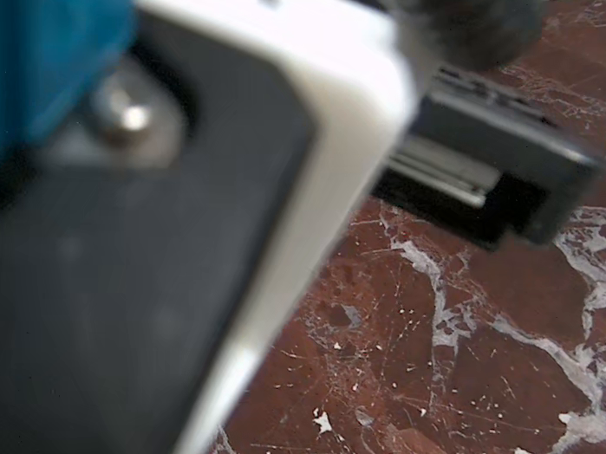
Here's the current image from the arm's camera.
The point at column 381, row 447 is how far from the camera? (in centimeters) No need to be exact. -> The distance between the camera and the point at column 381, row 447 comes out to 37 centimeters.
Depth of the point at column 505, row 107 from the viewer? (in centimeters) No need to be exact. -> The distance from the camera to the point at column 505, row 107 is 10 centimeters.
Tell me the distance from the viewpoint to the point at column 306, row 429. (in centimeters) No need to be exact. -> The point at column 306, row 429 has a depth from the camera of 38 centimeters.
